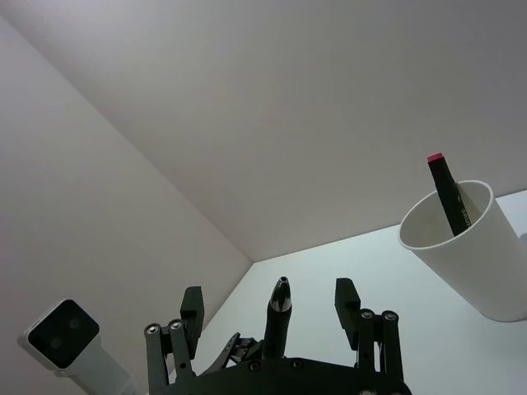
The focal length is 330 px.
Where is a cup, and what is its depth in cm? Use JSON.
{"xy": [469, 263], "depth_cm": 26.4}
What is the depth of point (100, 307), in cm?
70.5
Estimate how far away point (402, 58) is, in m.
0.375
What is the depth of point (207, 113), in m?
0.624
